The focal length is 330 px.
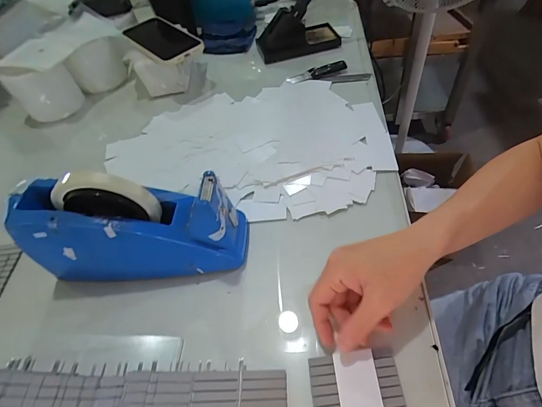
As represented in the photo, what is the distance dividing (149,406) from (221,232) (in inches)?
6.12

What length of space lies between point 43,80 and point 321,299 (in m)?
0.558

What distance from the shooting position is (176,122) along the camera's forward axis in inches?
21.52

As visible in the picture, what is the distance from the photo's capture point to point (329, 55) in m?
0.620

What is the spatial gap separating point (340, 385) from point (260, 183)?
0.255m

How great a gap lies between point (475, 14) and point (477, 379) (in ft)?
4.301

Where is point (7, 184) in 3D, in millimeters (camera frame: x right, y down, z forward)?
(-421, -31, 576)

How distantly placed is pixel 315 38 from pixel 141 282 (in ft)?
1.839

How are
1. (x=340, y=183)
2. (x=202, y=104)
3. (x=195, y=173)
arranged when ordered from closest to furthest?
(x=340, y=183) → (x=195, y=173) → (x=202, y=104)

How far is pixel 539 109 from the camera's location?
66.64 inches

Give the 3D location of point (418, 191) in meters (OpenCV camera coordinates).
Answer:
(0.481, -0.040, 1.012)

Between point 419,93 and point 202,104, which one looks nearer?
point 202,104

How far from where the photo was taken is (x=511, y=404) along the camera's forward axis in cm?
31.2

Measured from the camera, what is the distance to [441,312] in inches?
17.60

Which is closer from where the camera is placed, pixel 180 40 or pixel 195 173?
pixel 195 173

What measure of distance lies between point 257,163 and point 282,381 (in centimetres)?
27.4

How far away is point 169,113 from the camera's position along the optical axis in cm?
57.0

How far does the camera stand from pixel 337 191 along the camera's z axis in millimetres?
409

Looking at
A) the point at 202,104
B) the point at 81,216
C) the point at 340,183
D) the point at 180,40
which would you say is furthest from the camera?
the point at 180,40

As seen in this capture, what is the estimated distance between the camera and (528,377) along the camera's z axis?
0.310m

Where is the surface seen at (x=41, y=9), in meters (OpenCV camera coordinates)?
(-0.549, -0.467, 0.854)

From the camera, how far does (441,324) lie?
0.429 meters
